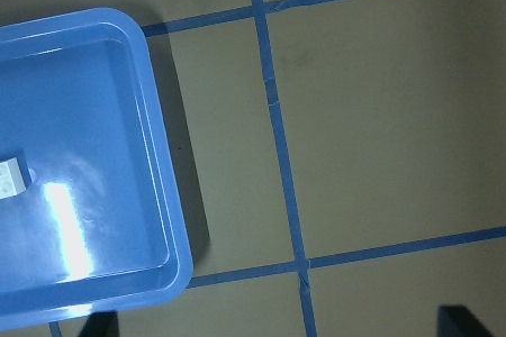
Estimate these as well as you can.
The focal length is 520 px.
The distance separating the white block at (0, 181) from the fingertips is 380 millimeters.
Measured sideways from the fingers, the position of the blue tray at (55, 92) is 176 millimeters to the left.
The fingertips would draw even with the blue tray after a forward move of 321 millimeters.
